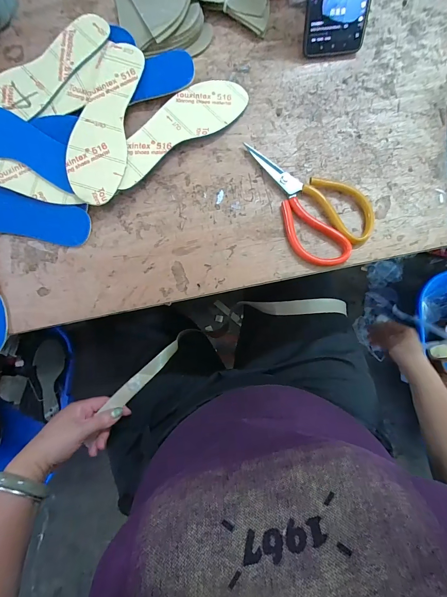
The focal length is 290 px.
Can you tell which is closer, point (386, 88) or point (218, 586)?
point (218, 586)

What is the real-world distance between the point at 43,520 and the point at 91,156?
4.026 ft

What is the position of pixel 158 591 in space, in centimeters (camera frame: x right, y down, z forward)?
(-3.6, 16.2, 16.2)

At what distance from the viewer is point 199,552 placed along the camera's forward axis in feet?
0.570

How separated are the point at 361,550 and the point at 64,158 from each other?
1.532ft

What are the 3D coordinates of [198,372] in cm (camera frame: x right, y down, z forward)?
(-5.3, 15.5, 61.0)

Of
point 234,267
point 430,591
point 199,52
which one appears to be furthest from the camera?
point 199,52

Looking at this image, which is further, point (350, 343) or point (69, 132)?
point (350, 343)

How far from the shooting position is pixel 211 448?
26.7cm

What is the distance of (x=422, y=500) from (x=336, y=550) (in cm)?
6.5

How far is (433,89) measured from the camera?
389 mm

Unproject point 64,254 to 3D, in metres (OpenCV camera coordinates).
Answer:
(-0.205, -0.057, 0.376)

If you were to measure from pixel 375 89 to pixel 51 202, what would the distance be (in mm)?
450

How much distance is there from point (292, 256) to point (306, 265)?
2.0 centimetres

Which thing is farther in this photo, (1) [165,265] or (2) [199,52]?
(2) [199,52]

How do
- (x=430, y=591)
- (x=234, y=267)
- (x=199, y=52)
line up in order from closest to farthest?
(x=430, y=591) → (x=234, y=267) → (x=199, y=52)

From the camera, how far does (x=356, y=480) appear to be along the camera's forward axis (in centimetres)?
19.5

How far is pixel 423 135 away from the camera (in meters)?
0.381

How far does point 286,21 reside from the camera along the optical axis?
0.410m

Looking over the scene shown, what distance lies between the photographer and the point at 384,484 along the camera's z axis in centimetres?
19.3

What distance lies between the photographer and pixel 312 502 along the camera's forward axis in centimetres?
18.8

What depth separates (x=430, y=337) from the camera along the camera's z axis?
2.827 feet

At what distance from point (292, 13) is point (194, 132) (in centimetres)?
23.2
